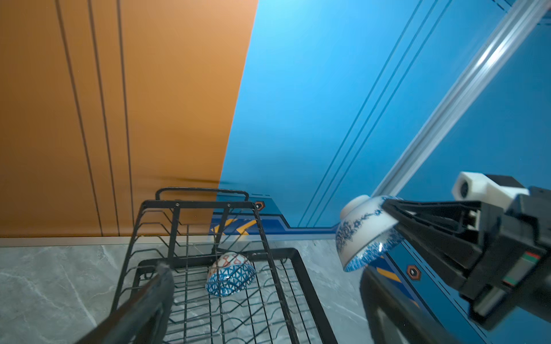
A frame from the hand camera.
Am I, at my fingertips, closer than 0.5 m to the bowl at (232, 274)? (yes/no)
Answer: Yes
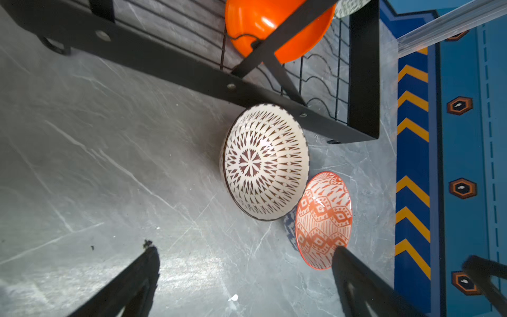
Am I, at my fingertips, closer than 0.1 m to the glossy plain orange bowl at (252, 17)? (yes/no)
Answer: No
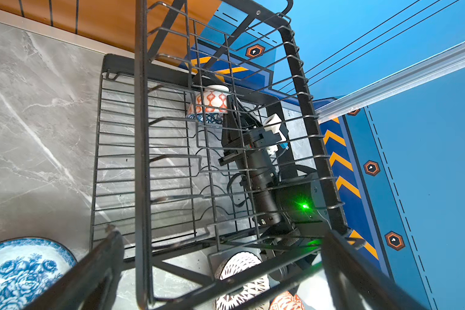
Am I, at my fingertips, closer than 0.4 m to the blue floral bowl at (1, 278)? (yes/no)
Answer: Yes
